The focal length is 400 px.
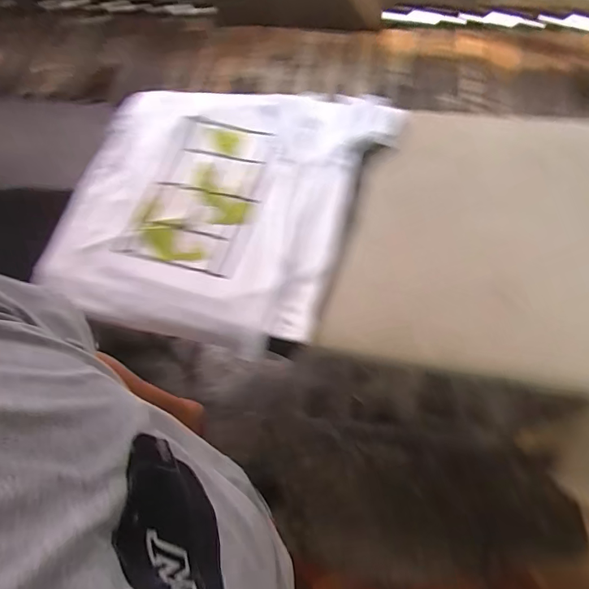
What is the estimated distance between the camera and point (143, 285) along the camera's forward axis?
769 millimetres

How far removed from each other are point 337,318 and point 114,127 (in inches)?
29.04

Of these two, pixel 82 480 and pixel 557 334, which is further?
pixel 557 334

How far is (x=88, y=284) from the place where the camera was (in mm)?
780

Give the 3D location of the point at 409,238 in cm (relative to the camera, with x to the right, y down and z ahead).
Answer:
(21.6, -10.6, 75.7)

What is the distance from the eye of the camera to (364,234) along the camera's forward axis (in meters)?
0.776

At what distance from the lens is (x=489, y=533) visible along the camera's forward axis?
1.203 m

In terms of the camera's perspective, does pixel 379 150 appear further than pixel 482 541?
No

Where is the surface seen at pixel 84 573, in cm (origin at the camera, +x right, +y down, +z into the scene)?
(-10.2, 13.5, 19.5)

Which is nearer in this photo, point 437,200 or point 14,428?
point 14,428

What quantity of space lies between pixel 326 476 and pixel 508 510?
55.3 centimetres

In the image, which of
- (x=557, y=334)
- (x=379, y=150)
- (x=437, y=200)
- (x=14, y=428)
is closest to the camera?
(x=14, y=428)

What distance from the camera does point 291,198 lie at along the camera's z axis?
0.852 m

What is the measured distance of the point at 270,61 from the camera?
2.508m

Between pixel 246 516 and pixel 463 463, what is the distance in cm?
113.1

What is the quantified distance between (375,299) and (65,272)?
1.951 feet

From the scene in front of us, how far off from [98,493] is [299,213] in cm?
67.7

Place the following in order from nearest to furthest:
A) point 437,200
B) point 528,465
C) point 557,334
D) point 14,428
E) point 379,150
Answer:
point 14,428 < point 557,334 < point 437,200 < point 379,150 < point 528,465

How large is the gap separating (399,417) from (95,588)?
1315mm

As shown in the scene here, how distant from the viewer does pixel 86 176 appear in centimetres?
92.0

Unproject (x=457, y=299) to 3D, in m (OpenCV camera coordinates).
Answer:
(0.294, 0.009, 0.729)

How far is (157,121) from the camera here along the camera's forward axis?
99.5 cm

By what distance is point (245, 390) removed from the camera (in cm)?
145.9
